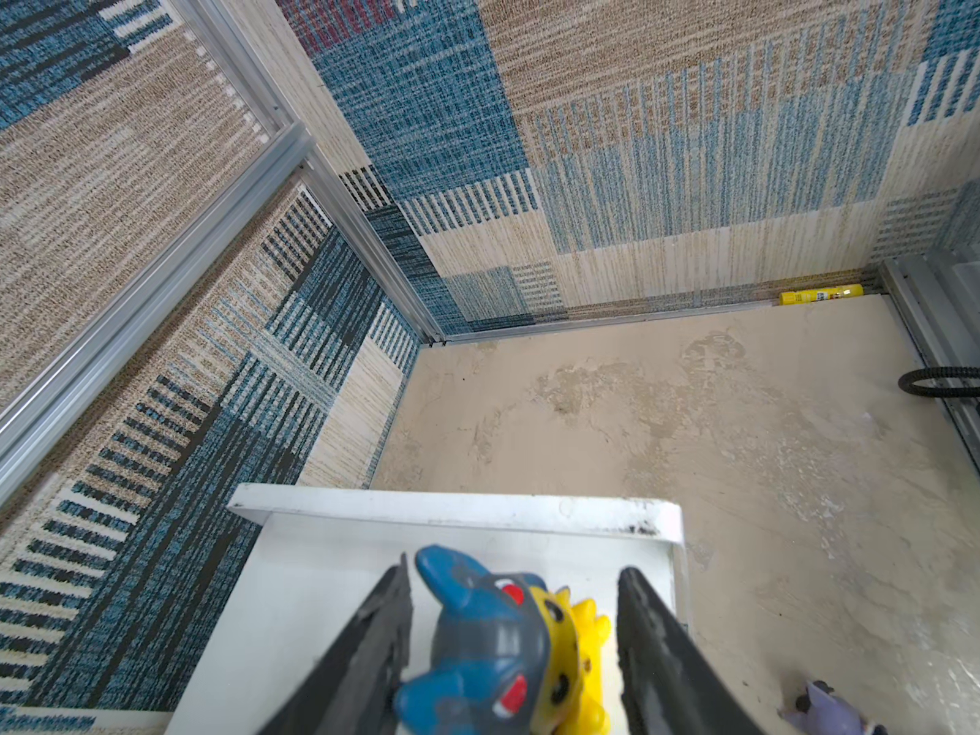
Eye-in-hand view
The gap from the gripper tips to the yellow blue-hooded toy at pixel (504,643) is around 1 centimetre.
